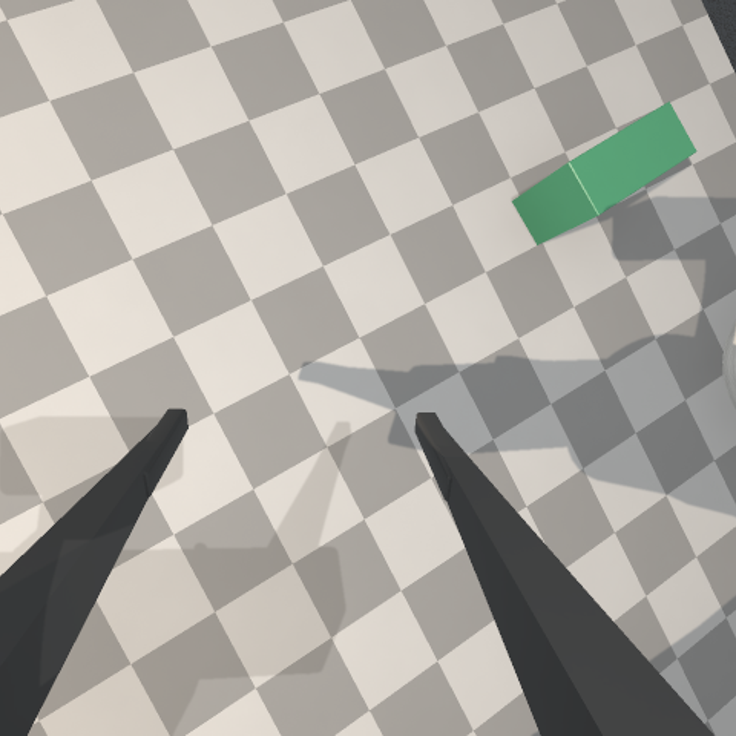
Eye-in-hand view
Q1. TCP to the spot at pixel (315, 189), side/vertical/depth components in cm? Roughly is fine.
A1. 0 cm to the right, then 8 cm up, then 12 cm forward

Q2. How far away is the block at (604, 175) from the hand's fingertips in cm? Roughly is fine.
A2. 20 cm

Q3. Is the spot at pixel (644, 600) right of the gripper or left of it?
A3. right

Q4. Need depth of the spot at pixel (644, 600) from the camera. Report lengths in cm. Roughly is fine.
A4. 25 cm

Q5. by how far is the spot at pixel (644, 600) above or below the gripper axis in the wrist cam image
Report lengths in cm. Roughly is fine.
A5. 15 cm down

